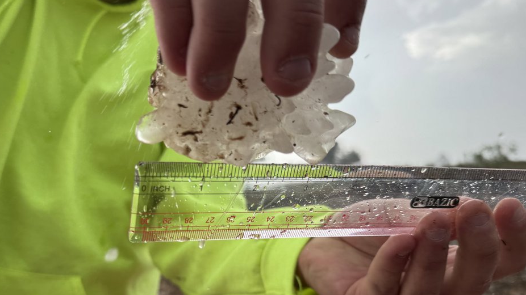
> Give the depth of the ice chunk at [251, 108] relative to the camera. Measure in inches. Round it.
It's roughly 13 in from the lens.
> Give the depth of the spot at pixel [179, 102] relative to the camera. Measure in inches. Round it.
It's roughly 13 in from the lens.
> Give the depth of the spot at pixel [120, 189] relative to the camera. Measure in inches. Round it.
It's roughly 18 in from the lens.
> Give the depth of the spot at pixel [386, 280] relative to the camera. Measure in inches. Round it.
It's roughly 16 in from the lens.
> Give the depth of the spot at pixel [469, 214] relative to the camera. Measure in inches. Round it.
It's roughly 15 in from the lens.
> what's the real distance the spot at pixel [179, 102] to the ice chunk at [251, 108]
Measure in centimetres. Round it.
Somewhere around 3 cm.
